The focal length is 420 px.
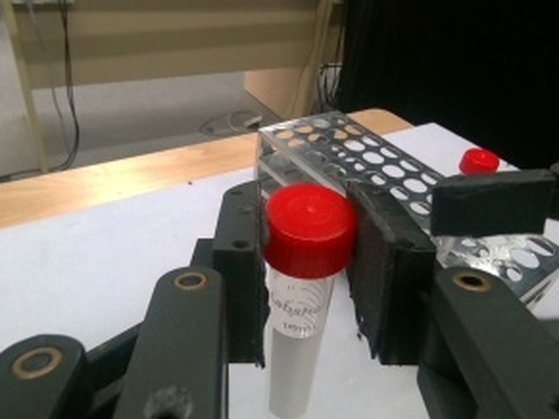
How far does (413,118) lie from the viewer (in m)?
1.45

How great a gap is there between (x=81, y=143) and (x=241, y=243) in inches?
74.57

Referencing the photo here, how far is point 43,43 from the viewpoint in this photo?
128.2cm

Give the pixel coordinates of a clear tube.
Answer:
(304, 298)

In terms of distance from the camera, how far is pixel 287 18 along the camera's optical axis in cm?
166.2

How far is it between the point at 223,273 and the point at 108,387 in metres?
0.03

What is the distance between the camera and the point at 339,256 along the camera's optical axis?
0.10 meters

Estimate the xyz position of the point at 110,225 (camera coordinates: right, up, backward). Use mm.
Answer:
(-149, -14, -362)

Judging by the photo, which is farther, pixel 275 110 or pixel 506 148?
pixel 275 110

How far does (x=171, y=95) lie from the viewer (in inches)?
89.94

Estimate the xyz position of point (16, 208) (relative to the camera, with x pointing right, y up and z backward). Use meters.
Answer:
(-0.254, 0.001, -0.389)

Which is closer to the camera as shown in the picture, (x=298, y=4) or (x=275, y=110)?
(x=298, y=4)

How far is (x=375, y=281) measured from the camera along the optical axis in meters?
0.09

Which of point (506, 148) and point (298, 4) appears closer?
point (506, 148)

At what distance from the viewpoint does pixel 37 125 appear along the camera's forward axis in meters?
1.47

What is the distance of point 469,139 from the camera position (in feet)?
4.15

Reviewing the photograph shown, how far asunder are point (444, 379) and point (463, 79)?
134.5 cm

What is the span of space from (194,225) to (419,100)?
123.3cm
